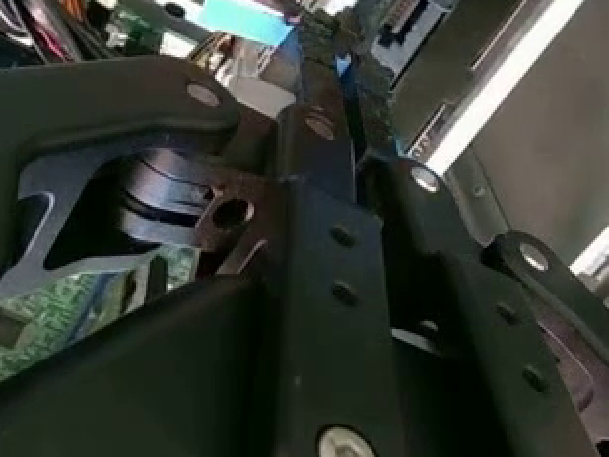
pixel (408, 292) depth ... 10.6cm
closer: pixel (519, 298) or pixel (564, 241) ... Pixel (519, 298)
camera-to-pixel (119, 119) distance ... 9.6cm
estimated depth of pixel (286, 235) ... 8.8cm
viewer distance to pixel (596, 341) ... 10.8cm
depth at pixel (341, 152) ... 11.6cm
